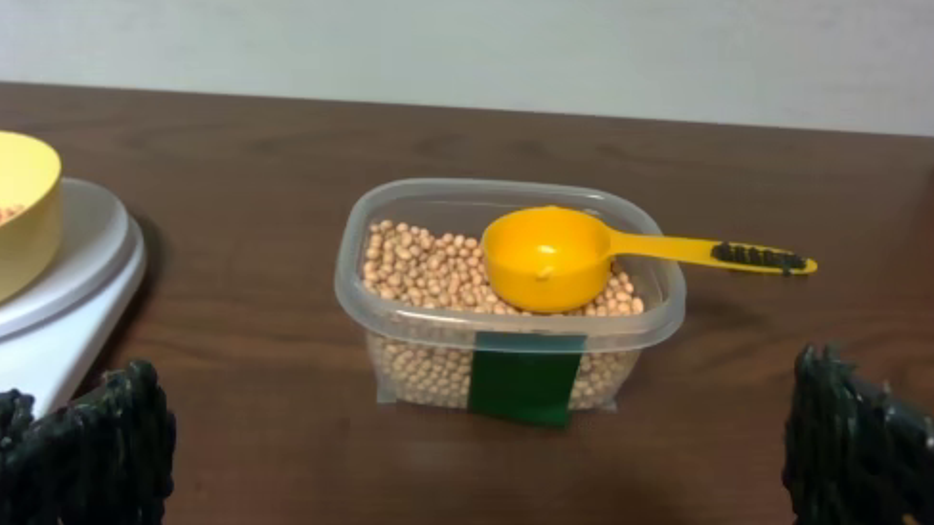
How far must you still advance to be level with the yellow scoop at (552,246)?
About 19.3 cm.
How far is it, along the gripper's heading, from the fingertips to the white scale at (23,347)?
Approximately 15.4 cm.
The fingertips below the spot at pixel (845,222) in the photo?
Yes.
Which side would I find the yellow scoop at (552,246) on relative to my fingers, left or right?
Right.
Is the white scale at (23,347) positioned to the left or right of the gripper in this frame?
It's left for the white scale at (23,347).
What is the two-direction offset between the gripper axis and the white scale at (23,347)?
Shift 20.2 cm left and 10.5 cm down.
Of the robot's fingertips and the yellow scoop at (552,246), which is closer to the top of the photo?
The yellow scoop at (552,246) is nearer the top of the photo than the robot's fingertips.
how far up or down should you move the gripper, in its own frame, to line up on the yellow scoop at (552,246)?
It's 7.2 cm down in the gripper's frame.
